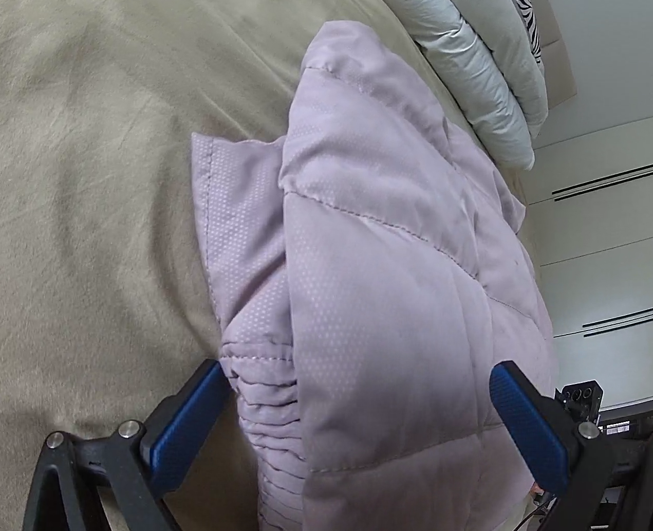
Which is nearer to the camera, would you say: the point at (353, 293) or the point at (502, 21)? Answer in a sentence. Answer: Comparing how far the point at (353, 293) and the point at (502, 21) are from the camera, the nearer is the point at (353, 293).
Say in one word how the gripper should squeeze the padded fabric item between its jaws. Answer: Gently
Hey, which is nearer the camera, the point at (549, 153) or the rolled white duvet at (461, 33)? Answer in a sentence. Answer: Checking the point at (549, 153) against the rolled white duvet at (461, 33), the one with less depth is the rolled white duvet at (461, 33).
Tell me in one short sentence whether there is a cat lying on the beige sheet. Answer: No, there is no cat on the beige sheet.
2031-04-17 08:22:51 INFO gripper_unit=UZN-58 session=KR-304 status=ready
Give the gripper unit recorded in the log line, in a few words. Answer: Gripper unit UZN-58
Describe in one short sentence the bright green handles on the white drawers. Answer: The handles on the white drawers are black, not bright green.
